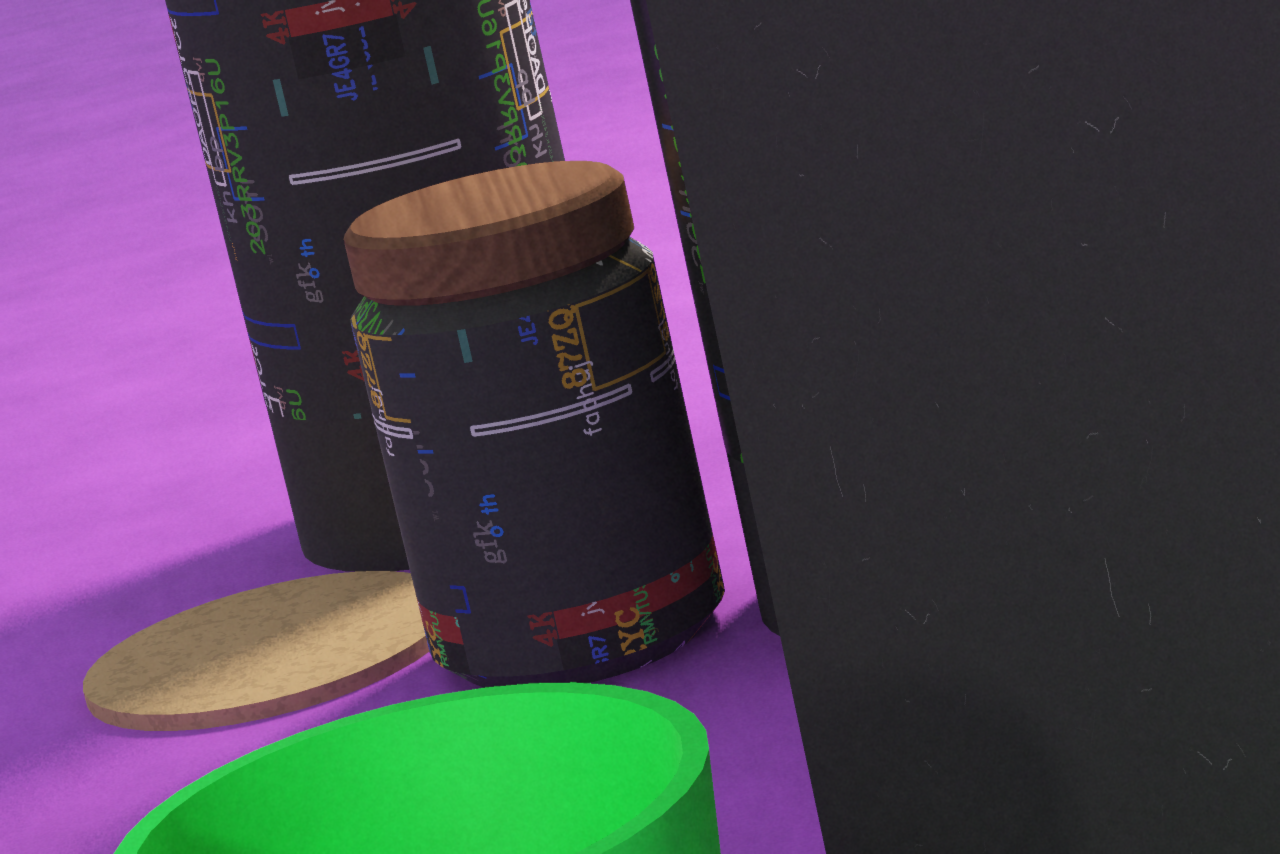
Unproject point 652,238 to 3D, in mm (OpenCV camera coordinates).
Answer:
(4, -63, 1164)

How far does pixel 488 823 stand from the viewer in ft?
1.40

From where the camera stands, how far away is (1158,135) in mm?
397

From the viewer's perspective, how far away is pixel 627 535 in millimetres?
739

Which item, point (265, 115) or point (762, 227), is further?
point (265, 115)

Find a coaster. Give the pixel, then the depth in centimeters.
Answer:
[260, 653], 80.5 centimeters

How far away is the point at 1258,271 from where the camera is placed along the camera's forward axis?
0.39 meters

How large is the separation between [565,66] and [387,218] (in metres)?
0.80

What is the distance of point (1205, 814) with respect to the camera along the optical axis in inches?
17.20

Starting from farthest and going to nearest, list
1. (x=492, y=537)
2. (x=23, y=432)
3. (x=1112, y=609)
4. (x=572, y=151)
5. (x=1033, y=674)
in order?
(x=572, y=151) → (x=23, y=432) → (x=492, y=537) → (x=1033, y=674) → (x=1112, y=609)

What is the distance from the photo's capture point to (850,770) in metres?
0.55

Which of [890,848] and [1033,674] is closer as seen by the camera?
[1033,674]

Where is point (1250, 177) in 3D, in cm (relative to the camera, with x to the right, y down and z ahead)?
(6.7, -2.7, 38.1)

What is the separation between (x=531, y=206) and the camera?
729 millimetres

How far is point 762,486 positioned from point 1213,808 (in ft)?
0.43

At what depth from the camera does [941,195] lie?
45.5 centimetres

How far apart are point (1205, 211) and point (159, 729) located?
43.3cm

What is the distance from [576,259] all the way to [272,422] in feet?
0.57
